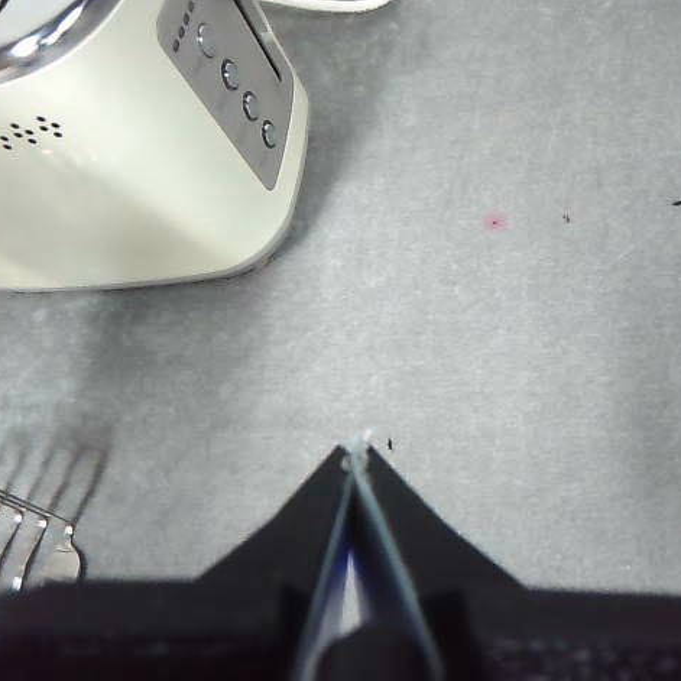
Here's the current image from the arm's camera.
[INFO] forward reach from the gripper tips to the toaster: 16.4cm
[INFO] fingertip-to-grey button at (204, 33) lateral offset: 7.0cm to the left
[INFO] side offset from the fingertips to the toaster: 10.9cm to the left
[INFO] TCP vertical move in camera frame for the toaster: up
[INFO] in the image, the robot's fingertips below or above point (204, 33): below
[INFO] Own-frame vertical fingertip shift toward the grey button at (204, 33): up
